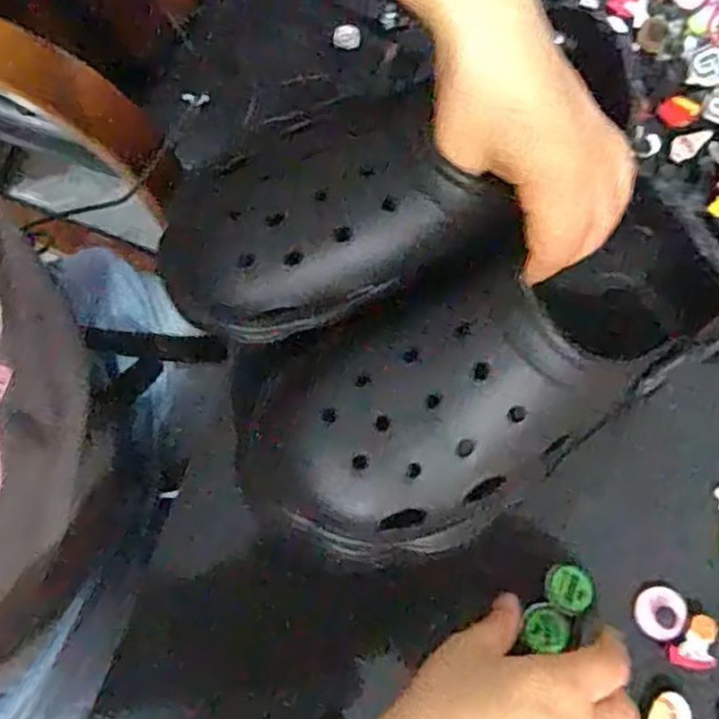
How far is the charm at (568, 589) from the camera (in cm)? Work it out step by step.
Endpoints: (567, 563), (567, 616)
True size ≈ 2.9 cm
Size in pixels = 616 − 563 = 53 px
Focal length ≈ 690 px
Depth = focal length × true size / size in pixels = 690 × 2.9 / 53 = 37.8 cm
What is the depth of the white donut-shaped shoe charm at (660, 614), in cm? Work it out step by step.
Endpoints: (660, 584), (660, 643)
True size ≈ 3.2 cm
Size in pixels = 643 − 584 = 59 px
Depth = focal length × true size / size in pixels = 690 × 3.2 / 59 = 37.4 cm
